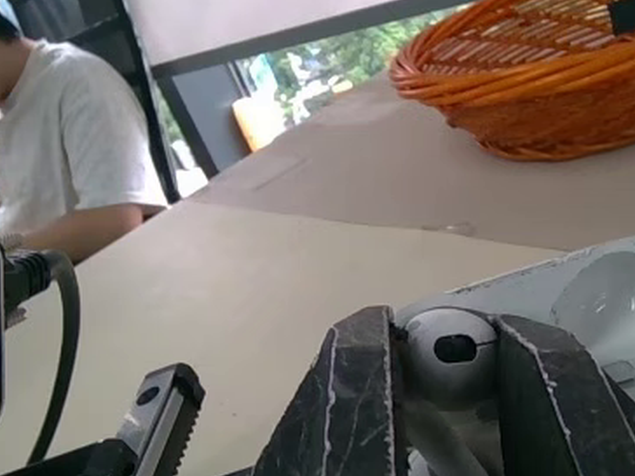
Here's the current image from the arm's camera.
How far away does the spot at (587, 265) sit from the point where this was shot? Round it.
The depth is 4 in.

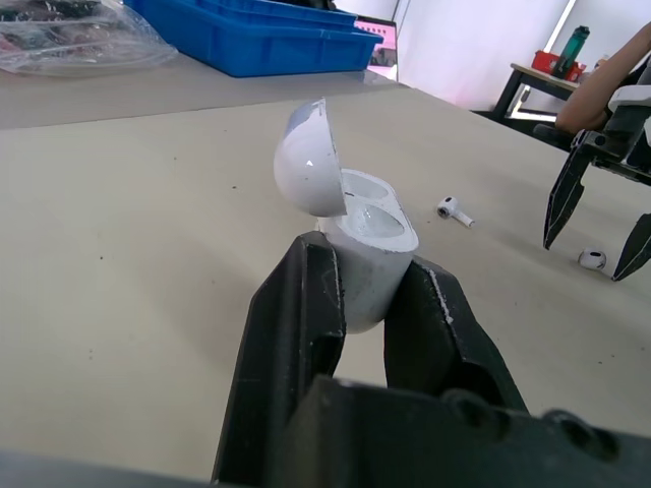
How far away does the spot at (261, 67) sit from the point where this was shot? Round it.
The depth is 20 in.

